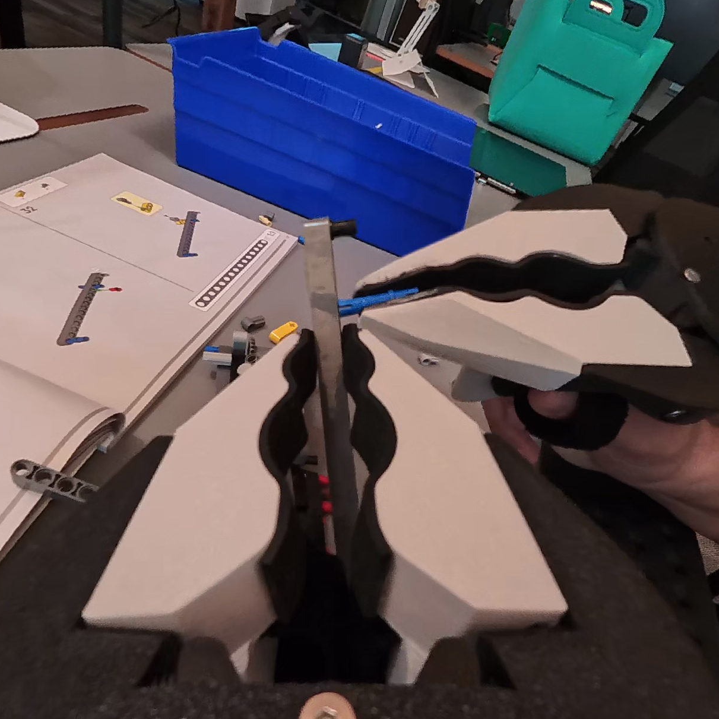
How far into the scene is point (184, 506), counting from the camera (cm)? Approx. 7.7 cm.
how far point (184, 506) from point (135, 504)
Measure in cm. Approx. 0.8 cm.
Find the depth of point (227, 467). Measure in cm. Approx. 8.6 cm.
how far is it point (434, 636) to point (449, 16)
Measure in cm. Approx. 434.0 cm.
